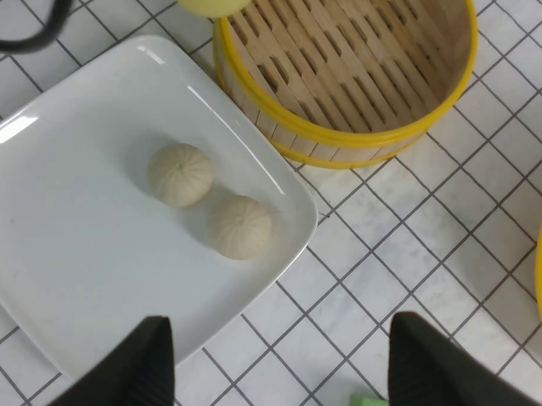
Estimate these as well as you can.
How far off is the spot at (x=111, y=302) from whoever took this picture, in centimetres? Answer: about 42.4 cm
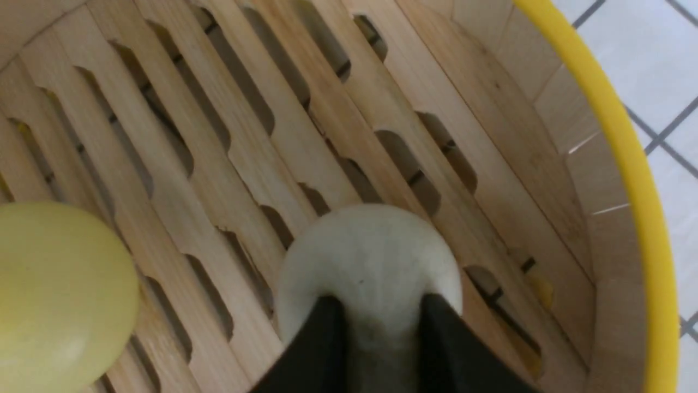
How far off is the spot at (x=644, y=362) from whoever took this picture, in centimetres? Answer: about 11.2 cm
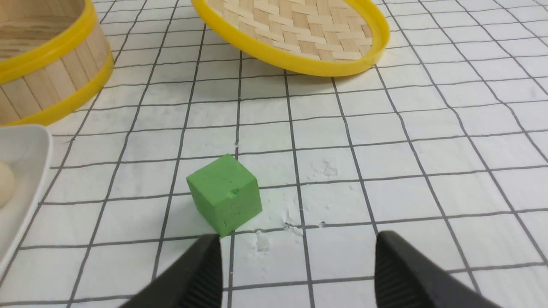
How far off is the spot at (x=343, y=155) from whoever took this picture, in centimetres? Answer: about 31.5 cm
